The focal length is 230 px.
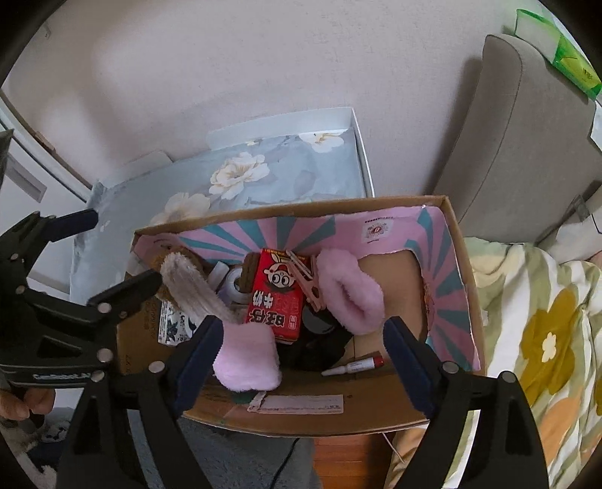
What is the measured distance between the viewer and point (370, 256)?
0.779ft

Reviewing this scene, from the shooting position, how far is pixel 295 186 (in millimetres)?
301

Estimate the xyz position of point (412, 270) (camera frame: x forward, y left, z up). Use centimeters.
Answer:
(22.6, -11.9, -1.8)

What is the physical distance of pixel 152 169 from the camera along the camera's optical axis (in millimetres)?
397

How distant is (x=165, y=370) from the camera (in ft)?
0.216

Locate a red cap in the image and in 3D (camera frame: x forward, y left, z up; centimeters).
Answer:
[379,361], at (19.5, -7.5, -10.3)

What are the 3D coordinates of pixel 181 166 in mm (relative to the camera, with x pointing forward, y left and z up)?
(372, 224, 163)

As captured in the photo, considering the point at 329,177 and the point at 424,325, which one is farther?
the point at 329,177

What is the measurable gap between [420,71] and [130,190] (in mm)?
573

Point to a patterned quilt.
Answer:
[546, 339]

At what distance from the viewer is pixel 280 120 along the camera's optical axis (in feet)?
1.049

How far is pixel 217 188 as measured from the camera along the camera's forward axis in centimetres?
32.8

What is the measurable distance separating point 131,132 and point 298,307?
47.0cm

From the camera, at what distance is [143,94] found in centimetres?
25.3

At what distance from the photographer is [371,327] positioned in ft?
0.658

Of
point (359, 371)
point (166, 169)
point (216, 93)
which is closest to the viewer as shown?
point (359, 371)

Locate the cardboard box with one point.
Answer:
[301, 421]

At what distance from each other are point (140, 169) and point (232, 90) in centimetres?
28.9

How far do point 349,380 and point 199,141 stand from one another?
0.445 m
